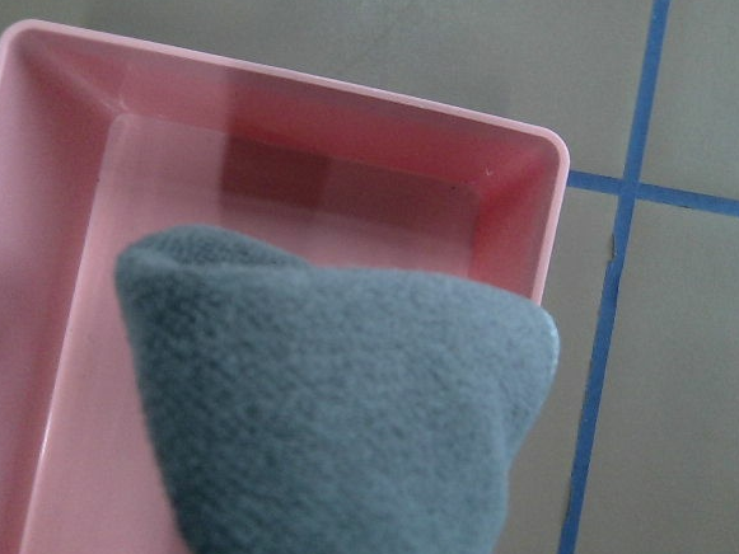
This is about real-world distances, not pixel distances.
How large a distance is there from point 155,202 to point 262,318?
0.245 meters

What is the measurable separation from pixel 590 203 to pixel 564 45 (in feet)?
0.321

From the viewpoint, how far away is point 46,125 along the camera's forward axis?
27.8 cm

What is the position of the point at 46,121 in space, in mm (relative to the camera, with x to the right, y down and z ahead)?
(-155, -75, 277)

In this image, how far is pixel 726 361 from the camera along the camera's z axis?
36.4 centimetres

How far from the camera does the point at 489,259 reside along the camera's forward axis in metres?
0.324

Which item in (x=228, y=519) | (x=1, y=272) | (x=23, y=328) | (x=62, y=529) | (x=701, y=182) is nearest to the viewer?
(x=228, y=519)

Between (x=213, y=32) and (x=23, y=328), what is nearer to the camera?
(x=23, y=328)

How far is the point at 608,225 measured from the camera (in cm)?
35.9

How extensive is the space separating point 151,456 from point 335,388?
0.863 ft

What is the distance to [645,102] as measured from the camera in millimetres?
359

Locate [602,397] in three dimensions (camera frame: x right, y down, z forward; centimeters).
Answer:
(14.1, 7.3, 36.1)

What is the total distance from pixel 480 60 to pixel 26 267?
276mm

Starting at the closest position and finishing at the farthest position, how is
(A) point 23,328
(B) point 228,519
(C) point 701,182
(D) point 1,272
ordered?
(B) point 228,519 → (D) point 1,272 → (A) point 23,328 → (C) point 701,182

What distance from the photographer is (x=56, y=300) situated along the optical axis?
0.322m

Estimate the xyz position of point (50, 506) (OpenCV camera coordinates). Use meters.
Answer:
(-0.185, 0.133, 0.339)

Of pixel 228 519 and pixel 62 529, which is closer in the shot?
pixel 228 519

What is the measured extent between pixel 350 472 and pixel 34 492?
0.300 metres

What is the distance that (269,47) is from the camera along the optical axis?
345 millimetres

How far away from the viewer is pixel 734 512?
1.201 feet

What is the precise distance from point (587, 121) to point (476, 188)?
0.268 feet

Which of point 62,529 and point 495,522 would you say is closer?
point 495,522

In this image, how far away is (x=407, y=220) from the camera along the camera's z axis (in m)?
0.350
